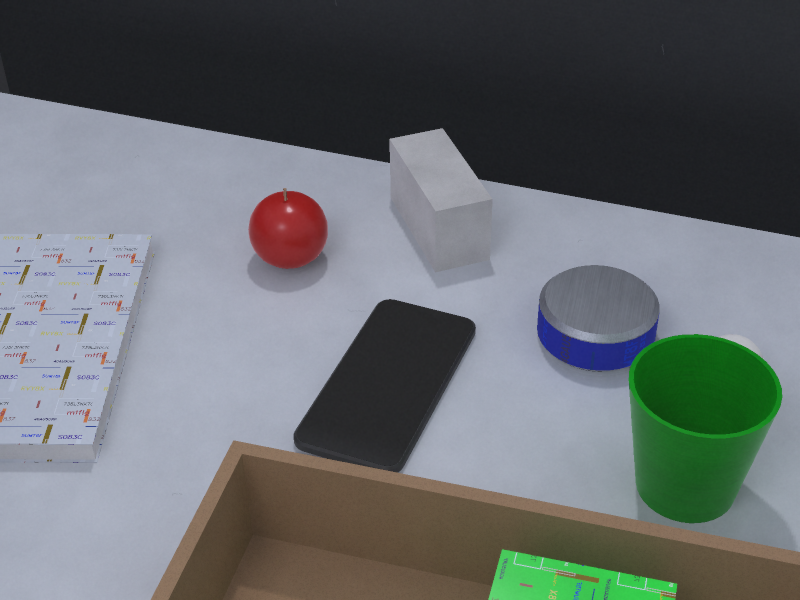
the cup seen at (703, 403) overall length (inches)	4.5
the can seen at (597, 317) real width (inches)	3.2
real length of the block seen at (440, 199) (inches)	4.8
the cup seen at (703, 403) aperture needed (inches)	3.1
